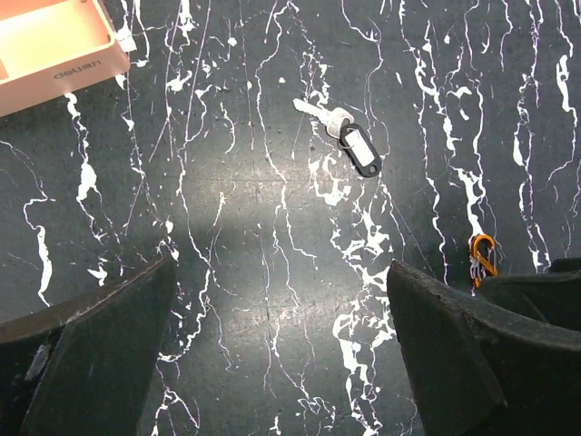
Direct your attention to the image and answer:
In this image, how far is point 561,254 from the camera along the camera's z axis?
1.100 feet

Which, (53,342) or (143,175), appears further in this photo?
(143,175)

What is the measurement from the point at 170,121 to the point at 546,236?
0.353 m

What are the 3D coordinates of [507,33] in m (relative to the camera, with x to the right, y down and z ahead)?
(0.205, -0.171, 0.322)

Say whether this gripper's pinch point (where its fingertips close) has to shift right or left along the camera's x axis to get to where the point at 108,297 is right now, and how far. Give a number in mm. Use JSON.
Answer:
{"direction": "left", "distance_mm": 46}

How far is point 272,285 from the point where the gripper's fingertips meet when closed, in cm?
14.3

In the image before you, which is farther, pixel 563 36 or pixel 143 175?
pixel 563 36

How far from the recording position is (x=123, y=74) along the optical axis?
0.874ft

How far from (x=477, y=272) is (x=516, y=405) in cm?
28.5

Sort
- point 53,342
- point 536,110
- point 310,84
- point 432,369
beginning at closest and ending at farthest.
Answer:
point 53,342 → point 432,369 → point 310,84 → point 536,110

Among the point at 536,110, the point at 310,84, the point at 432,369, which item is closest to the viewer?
the point at 432,369

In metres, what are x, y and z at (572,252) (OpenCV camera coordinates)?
(0.277, 0.030, 0.338)

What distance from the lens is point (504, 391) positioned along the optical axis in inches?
2.75

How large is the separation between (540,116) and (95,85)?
15.22 inches

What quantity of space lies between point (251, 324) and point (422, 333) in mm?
195

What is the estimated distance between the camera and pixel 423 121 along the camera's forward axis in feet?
1.013

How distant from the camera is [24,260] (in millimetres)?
257

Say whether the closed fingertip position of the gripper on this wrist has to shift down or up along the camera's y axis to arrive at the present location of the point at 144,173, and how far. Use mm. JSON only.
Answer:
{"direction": "up", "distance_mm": 55}

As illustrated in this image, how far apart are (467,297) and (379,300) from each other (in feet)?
0.695

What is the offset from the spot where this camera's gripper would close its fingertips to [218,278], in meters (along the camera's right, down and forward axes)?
(-0.050, 0.027, 0.132)

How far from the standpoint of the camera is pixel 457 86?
1.030 feet

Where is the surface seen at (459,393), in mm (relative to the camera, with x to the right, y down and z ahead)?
(44, 43, 87)

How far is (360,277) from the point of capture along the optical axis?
0.988ft

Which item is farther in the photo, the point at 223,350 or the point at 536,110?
the point at 536,110

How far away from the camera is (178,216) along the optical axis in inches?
10.82

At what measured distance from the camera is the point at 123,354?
10.2 cm

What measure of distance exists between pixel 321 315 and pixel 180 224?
0.136 meters
